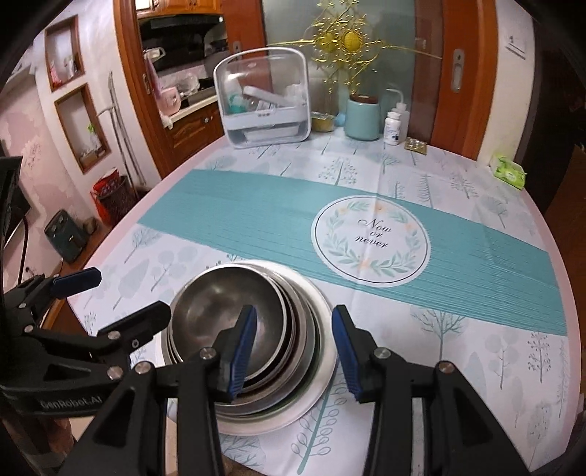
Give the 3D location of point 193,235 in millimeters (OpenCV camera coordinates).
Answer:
(-182, -30, 379)

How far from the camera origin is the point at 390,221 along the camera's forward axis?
0.367m

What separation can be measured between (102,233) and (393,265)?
1583mm

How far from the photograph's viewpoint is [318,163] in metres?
0.508

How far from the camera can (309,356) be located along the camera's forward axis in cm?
19.7

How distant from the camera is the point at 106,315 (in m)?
0.276

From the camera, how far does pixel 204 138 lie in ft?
4.777

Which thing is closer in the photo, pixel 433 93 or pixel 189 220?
pixel 189 220

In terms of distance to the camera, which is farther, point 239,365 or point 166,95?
point 166,95

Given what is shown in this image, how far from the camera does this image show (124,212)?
3.658 feet

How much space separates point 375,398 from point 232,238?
338 millimetres

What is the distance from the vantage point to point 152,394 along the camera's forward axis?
2.11 inches

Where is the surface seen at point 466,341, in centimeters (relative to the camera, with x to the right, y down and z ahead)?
(23.2, 12.0, 21.7)

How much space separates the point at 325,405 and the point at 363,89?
0.832 meters

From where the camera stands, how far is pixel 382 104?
0.547 m

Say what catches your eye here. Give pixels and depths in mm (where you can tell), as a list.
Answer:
- steel bowl (219, 311): 183 mm
- pill bottle (394, 128): 536 mm
- white plate (322, 381): 201 mm
- green wipes pack (509, 171)

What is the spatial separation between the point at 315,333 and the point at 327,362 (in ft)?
0.113

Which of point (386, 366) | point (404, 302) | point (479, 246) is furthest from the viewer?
point (479, 246)
